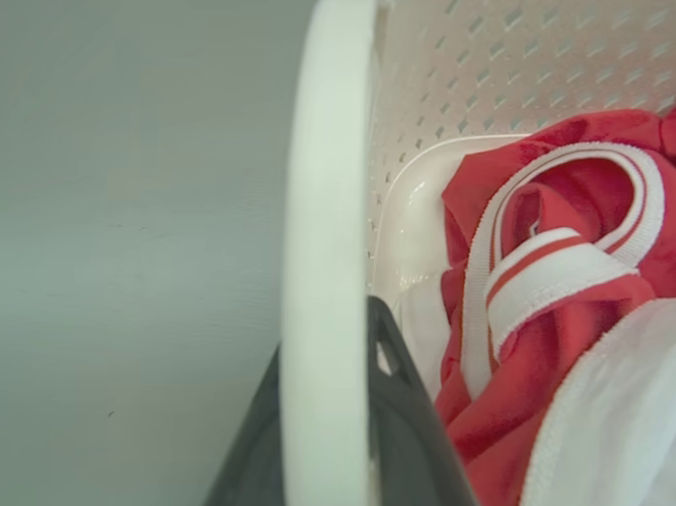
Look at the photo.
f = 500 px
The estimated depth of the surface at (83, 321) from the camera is 34.1cm.
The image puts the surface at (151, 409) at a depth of 33.0cm.
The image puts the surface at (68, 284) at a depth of 34.5cm.
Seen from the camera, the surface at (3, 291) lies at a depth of 34.0cm.
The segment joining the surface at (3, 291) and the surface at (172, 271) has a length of 12.2cm.
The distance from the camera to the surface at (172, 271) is 34.2cm.
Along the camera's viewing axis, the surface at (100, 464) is 32.2cm out.
